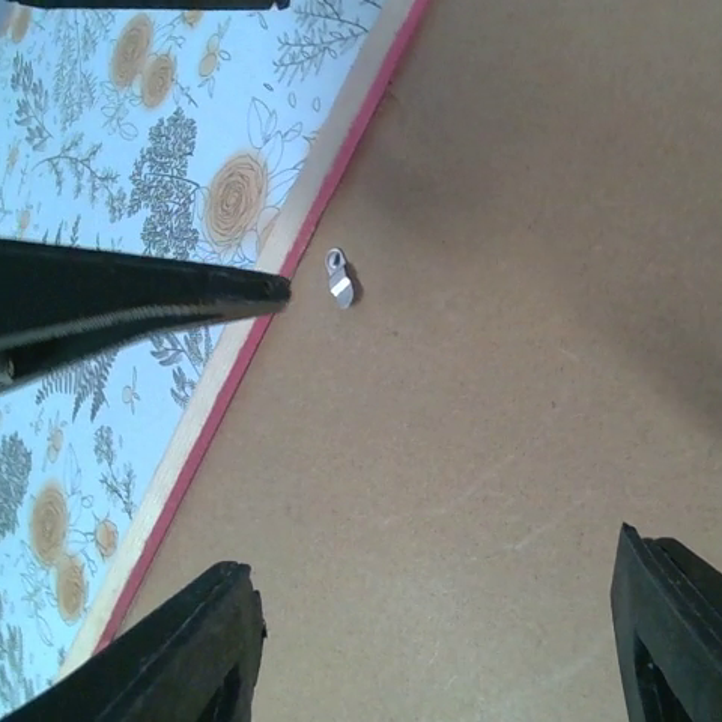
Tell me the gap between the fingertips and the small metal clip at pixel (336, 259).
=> About 5 inches
